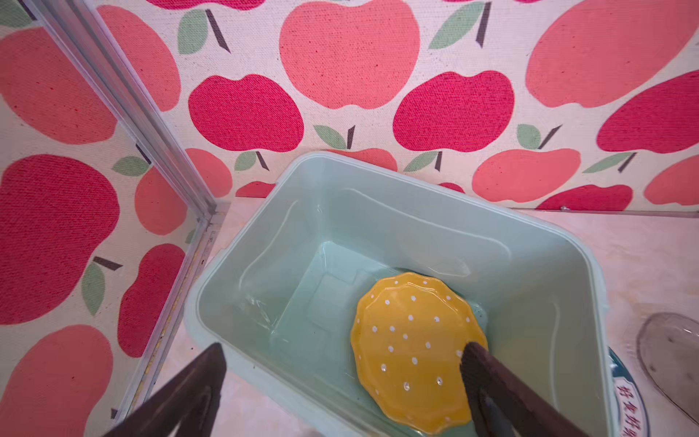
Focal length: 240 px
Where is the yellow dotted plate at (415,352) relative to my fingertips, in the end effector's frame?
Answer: 0.106m right, 0.240m down, 0.170m forward
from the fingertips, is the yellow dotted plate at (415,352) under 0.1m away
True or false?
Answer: False
